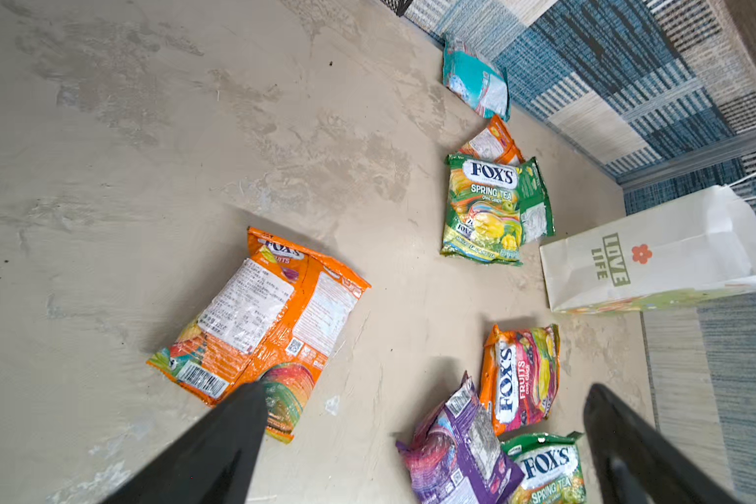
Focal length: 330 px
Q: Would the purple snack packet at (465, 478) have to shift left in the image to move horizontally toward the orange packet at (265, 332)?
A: yes
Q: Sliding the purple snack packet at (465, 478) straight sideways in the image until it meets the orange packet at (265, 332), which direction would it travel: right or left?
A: left
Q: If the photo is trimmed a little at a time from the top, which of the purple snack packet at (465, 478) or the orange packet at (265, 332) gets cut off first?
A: the orange packet
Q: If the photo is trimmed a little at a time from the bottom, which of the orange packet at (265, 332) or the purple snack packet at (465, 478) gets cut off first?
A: the purple snack packet
